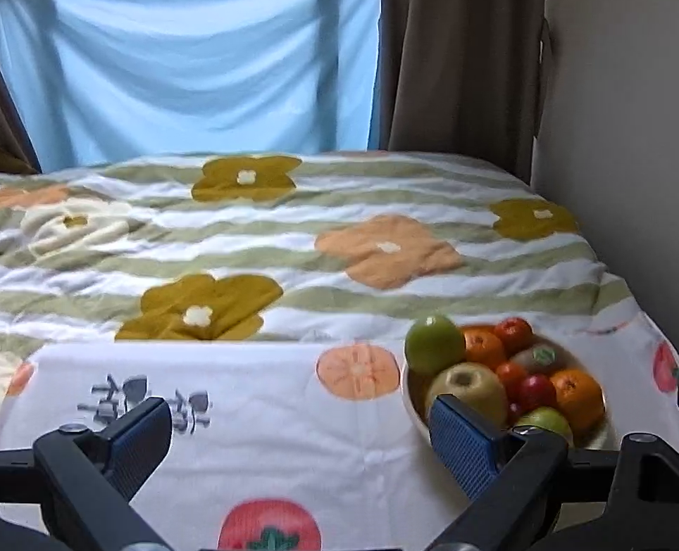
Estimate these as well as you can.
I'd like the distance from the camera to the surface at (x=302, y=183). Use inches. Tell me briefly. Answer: In this image, the depth of the surface at (x=302, y=183) is roughly 51.4in.
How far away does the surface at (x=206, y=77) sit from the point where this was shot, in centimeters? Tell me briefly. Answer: The camera sees the surface at (x=206, y=77) at a depth of 158.6cm.
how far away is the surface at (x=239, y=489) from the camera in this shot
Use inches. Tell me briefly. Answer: From the lens, the surface at (x=239, y=489) is about 15.3in away.
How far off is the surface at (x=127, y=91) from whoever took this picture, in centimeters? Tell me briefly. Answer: The camera is separated from the surface at (x=127, y=91) by 155.8cm.
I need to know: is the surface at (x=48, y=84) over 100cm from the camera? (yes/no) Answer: yes
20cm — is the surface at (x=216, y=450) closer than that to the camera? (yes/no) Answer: no
